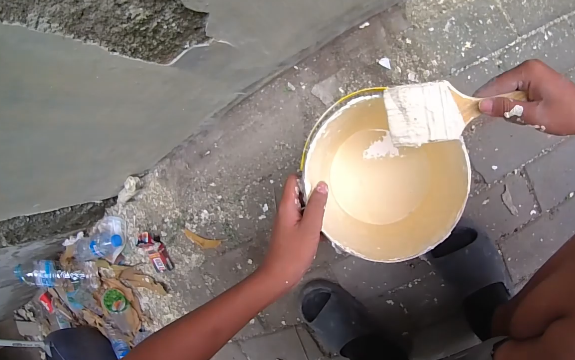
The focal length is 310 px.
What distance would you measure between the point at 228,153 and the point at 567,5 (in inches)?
29.77

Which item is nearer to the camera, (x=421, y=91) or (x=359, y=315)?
(x=421, y=91)

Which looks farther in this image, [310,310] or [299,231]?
[310,310]

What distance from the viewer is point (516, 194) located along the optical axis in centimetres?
43.1

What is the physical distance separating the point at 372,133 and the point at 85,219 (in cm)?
71.9

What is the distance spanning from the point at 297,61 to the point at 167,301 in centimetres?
67.8

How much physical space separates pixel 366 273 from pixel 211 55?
458 millimetres

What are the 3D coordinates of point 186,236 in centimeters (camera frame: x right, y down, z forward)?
(-24.0, 13.3, 68.8)

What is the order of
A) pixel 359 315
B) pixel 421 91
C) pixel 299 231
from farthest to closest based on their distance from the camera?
pixel 359 315 → pixel 299 231 → pixel 421 91

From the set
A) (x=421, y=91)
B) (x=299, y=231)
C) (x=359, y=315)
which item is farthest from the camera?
(x=359, y=315)

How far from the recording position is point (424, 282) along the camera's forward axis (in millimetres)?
513

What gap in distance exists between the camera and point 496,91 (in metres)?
0.253

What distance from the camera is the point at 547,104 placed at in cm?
20.7

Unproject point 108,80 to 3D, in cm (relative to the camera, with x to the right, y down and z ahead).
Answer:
(-21.0, -10.6, 29.3)

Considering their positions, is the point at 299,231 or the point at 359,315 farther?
the point at 359,315

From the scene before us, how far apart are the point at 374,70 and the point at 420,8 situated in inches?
5.75

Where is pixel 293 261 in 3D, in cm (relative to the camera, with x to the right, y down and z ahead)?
(0.5, 9.3, 34.1)

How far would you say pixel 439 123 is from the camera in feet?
0.980

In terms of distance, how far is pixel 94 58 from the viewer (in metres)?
0.254

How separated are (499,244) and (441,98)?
0.340 m

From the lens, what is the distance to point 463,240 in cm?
44.6

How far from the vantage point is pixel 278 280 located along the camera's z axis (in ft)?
1.104

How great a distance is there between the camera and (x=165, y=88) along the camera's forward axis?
39.2 cm
